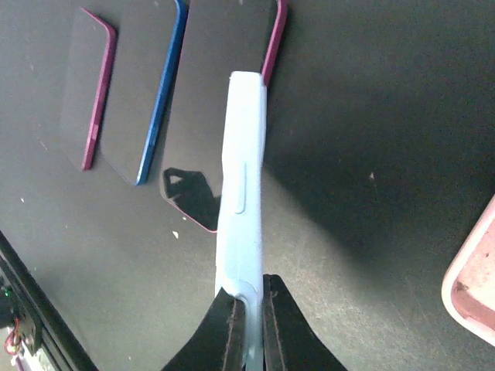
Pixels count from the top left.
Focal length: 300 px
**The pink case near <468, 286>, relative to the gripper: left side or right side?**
right

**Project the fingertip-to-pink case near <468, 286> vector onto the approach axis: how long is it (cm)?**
2.0 cm

